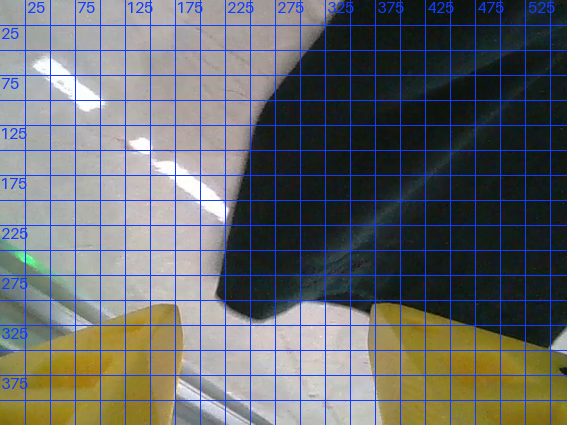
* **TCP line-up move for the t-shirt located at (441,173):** right 0.060 m, up 0.002 m
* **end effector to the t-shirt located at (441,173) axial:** 0.068 m
